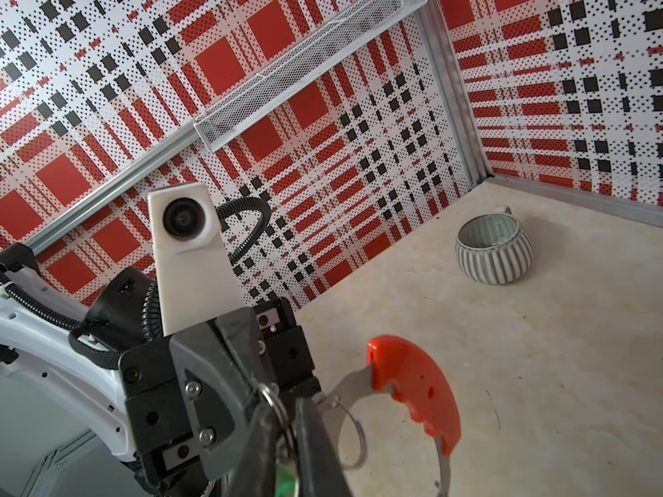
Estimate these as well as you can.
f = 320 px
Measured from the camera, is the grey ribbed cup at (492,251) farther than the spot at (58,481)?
Nope
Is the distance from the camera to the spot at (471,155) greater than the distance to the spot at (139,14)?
Yep
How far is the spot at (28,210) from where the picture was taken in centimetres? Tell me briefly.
The camera sees the spot at (28,210) at a depth of 53.8 cm.
